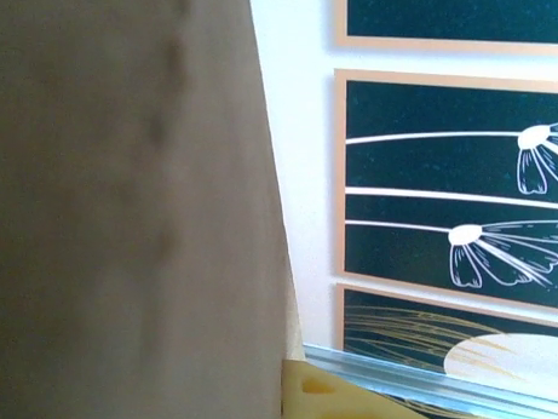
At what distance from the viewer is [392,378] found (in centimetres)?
82.7

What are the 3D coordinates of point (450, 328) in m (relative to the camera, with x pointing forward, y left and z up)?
(0.699, -0.247, -0.172)

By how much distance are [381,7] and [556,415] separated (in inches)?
28.34

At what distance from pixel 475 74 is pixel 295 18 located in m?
0.154

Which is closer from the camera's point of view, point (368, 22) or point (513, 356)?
point (368, 22)

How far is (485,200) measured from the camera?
1.630 ft

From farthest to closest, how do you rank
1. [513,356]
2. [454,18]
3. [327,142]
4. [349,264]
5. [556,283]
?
1. [513,356]
2. [349,264]
3. [556,283]
4. [327,142]
5. [454,18]

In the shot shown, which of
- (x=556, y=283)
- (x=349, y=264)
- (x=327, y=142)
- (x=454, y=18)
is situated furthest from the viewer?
(x=349, y=264)

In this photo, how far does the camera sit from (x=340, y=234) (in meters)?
0.599

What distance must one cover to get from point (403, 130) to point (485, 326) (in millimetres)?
358

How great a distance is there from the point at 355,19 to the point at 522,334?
50.3 cm

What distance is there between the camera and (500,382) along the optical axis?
30.63 inches

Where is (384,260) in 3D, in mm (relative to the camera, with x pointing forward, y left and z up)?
(618, -134, -66)

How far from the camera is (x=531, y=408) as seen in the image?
2.551 feet

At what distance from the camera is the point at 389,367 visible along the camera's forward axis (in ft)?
2.723

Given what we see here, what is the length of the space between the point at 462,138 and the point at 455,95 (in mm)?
49

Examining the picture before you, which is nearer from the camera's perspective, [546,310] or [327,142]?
[327,142]

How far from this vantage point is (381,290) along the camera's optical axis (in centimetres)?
67.0

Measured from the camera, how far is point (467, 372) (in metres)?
0.781

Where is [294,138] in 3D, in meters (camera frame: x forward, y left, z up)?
(0.495, -0.016, 0.073)

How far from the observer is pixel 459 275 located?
602 millimetres

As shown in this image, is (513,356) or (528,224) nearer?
(528,224)

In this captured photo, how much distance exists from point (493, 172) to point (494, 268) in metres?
0.156
